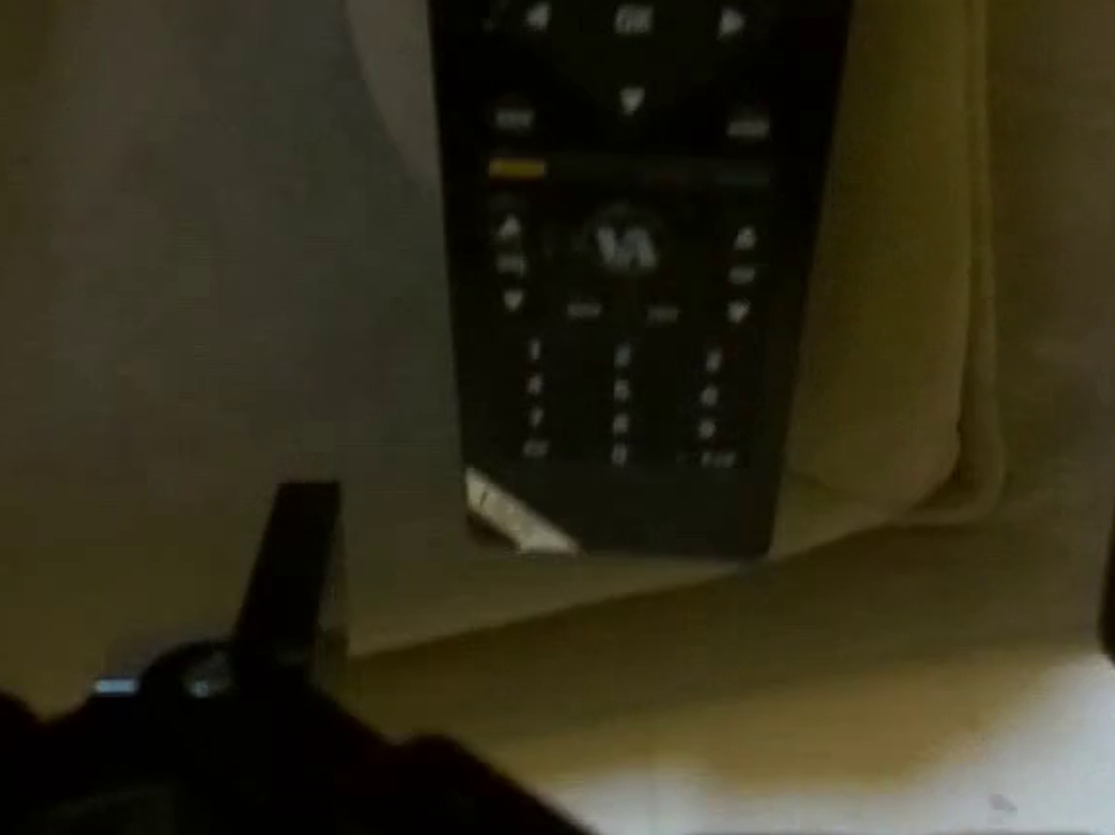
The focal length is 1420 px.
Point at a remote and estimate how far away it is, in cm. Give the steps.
Position in the image: (643, 109)
Edge pixels: (436, 102), (840, 102)
Apparent size = 840 − 436 = 404 px
Physical size ≈ 5.4 cm
Distance from the camera = focal length × physical size ÷ apparent size = 1420 × 5.4 ÷ 404 = 19.0 cm
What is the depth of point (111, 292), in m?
0.278
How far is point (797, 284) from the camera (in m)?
0.210
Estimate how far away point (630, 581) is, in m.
0.307
